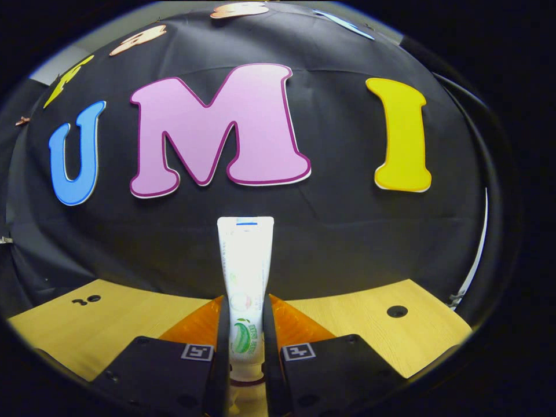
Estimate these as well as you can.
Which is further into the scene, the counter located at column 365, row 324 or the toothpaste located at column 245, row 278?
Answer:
Between the counter located at column 365, row 324 and the toothpaste located at column 245, row 278, the object deeper in the scene is the counter.
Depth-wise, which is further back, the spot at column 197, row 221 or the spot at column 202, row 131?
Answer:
Checking the spot at column 197, row 221 against the spot at column 202, row 131, the farther from the camera turns out to be the spot at column 197, row 221.
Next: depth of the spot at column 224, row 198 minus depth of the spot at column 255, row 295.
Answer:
Measured from the camera, the spot at column 224, row 198 sits behind the spot at column 255, row 295 by 225 mm.
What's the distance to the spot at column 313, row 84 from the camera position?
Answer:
The distance between the camera and the spot at column 313, row 84 comes out to 305 mm.
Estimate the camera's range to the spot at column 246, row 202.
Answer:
From the viewpoint of this photo, the spot at column 246, row 202 is 346 mm away.
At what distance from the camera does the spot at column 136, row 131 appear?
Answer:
From where the picture was taken, the spot at column 136, row 131 is about 274 mm away.
